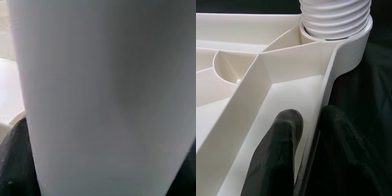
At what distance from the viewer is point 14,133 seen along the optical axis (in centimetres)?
6.6

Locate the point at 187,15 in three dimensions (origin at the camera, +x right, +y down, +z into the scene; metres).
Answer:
(0.015, -0.014, 0.039)

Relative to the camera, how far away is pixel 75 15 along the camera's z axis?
3.8 centimetres

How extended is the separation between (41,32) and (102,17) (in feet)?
0.040

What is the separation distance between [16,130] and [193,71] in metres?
0.050

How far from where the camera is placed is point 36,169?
5.9 centimetres

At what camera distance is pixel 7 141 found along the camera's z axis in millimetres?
64

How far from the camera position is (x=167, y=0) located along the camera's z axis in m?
0.037

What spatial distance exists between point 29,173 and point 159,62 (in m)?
0.041

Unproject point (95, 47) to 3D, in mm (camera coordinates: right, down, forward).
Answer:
(-1, -9, 41)

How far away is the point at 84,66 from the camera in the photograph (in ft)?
0.141

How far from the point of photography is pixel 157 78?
0.145ft

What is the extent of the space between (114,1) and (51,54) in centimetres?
1.5

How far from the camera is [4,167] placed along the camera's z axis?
0.183 feet

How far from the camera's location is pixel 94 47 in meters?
0.041

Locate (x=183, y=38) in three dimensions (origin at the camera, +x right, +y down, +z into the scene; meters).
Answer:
(0.015, -0.010, 0.041)
